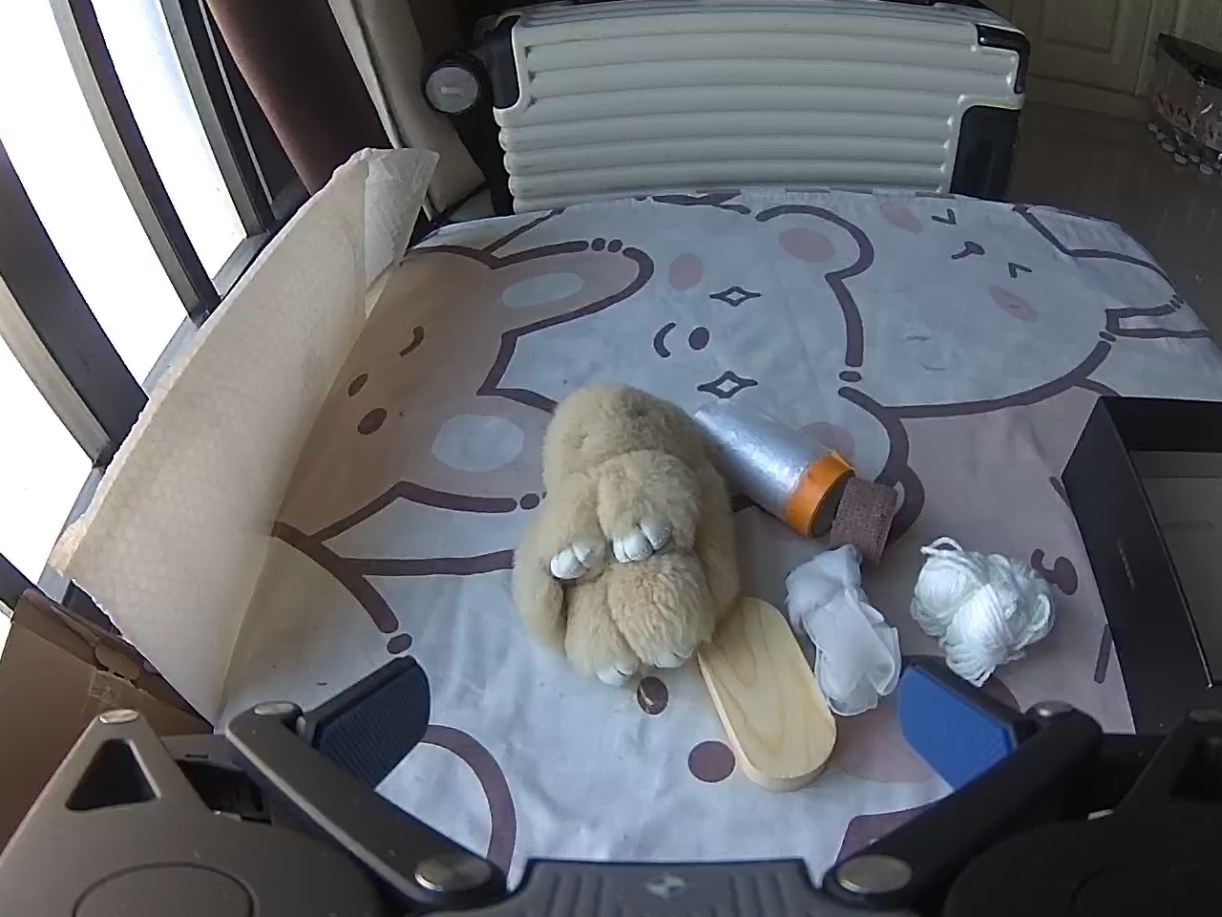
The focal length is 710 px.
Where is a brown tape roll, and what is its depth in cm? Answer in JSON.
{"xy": [864, 520], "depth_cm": 34.0}
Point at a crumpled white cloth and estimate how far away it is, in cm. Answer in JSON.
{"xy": [843, 639], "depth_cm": 29.5}
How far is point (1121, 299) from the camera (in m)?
0.51
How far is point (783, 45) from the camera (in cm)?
50.4
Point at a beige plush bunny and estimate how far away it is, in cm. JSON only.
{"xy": [623, 529], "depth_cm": 31.5}
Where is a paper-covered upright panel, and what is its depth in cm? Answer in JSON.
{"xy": [218, 491], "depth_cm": 34.5}
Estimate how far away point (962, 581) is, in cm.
31.1
